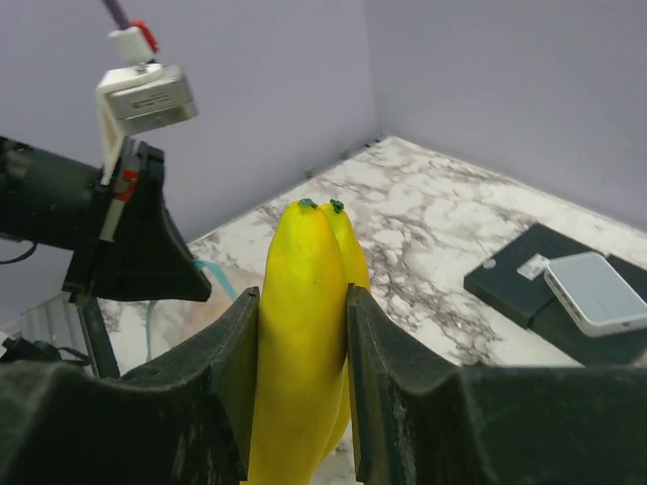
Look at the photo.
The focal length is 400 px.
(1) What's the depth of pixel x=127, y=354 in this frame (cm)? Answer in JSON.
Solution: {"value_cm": 58.6}
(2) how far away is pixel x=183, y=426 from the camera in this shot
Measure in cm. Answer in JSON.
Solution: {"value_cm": 6.0}
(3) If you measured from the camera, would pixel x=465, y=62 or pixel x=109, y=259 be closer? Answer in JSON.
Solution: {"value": "pixel x=109, y=259"}
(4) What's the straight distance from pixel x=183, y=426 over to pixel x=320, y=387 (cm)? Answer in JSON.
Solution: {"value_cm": 7.3}
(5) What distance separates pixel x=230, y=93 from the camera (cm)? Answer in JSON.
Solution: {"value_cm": 73.2}
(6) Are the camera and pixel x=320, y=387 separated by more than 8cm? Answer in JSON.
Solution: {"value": true}
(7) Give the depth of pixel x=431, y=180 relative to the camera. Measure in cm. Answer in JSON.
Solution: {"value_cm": 76.9}
